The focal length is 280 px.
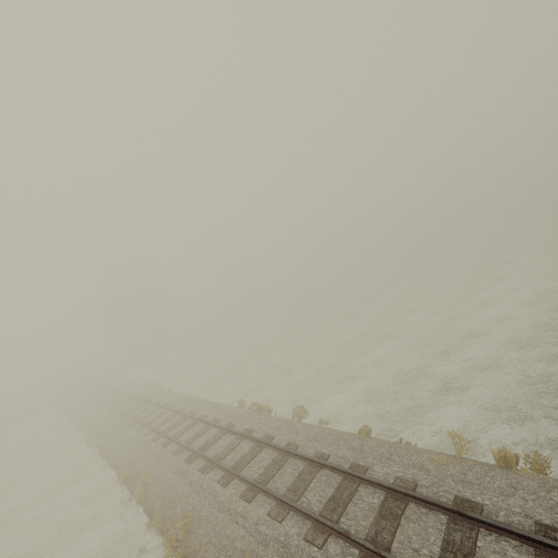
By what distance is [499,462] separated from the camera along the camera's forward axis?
7.27 meters

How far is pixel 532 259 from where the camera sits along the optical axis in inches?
970

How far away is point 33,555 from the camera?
11.7 m

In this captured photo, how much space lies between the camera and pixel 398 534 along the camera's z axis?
620 cm

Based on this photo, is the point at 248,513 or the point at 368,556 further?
the point at 248,513

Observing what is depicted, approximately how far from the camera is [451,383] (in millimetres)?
12328

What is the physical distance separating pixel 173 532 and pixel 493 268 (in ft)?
101

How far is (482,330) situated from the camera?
15758 mm

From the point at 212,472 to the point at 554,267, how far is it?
87.7ft

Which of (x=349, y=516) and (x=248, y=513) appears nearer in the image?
(x=349, y=516)

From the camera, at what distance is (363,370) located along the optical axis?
1670 cm

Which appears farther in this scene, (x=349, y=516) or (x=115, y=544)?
(x=115, y=544)

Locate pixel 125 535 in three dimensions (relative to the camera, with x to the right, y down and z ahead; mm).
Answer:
(-5964, 10008, 10875)

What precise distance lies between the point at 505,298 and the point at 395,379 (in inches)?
434

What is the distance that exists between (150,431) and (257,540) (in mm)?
11093

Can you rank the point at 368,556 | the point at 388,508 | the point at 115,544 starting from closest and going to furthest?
1. the point at 368,556
2. the point at 388,508
3. the point at 115,544

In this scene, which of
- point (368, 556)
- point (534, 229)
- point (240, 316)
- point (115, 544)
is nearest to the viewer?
point (368, 556)

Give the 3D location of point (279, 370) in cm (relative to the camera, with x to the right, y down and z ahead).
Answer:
(3, 705, 2139)

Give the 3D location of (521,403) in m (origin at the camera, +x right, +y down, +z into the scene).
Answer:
(8.50, 4.35, 9.77)

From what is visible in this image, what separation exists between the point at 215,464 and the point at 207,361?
72.4 ft

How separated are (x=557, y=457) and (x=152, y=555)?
1290cm
